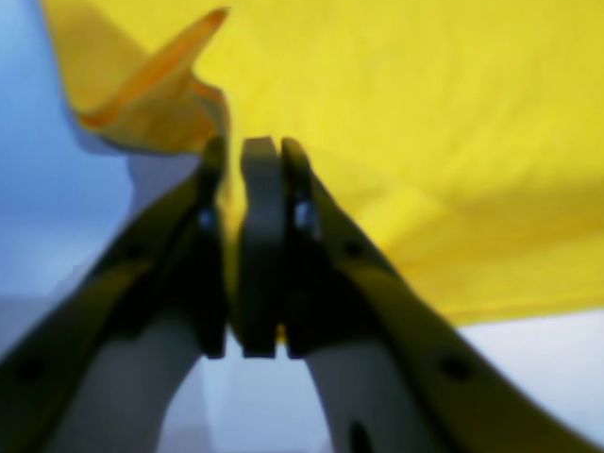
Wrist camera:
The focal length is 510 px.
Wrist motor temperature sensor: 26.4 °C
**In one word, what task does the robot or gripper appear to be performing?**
Folding

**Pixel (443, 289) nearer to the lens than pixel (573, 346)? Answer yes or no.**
Yes

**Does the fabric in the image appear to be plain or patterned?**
The fabric appears plain, with soft folds and no printed pattern.

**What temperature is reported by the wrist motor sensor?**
26.4 °C

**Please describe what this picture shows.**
The image is a blurry close-up of a dark gripper holding a piece of yellow cloth above a pale surface.

